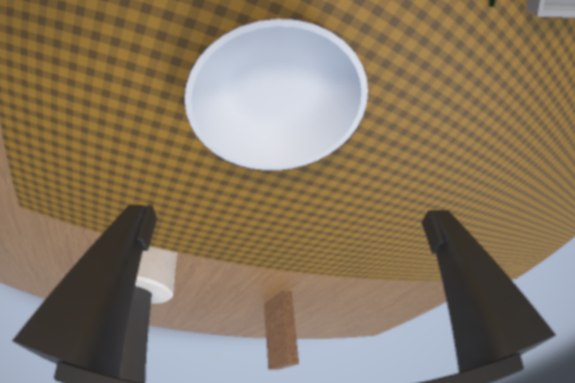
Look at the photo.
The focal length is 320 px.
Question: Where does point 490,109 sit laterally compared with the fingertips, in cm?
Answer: 14.7 right

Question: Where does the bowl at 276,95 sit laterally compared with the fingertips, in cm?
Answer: 0.6 left

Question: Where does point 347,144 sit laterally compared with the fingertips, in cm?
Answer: 4.1 right

